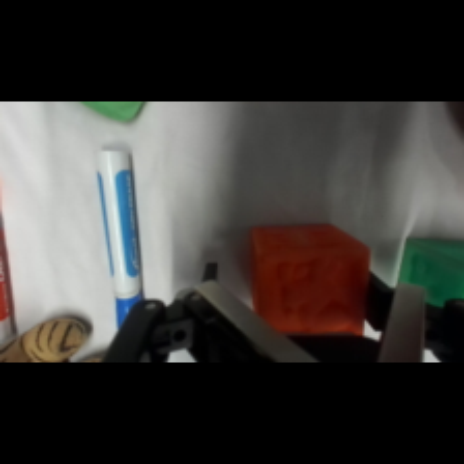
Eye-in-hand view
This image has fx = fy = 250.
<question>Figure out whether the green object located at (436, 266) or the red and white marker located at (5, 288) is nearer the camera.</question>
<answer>The green object.</answer>
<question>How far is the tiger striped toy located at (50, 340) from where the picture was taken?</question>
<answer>16.8 cm.</answer>
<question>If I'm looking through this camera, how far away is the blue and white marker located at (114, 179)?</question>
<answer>14.8 cm.</answer>
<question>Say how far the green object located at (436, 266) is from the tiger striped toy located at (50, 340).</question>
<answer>25.2 cm.</answer>
